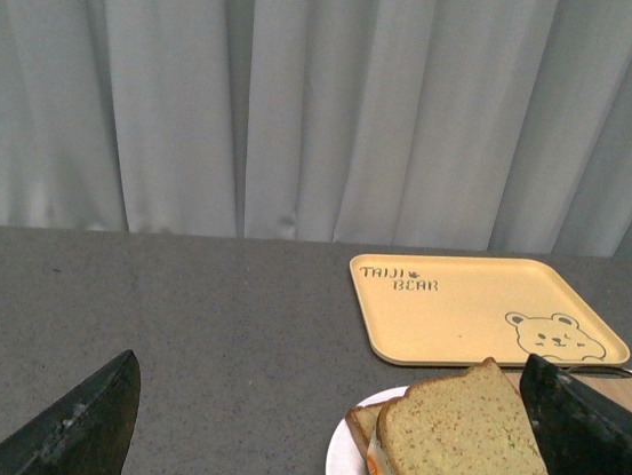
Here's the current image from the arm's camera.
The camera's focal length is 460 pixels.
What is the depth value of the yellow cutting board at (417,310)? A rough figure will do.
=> ~60 cm.
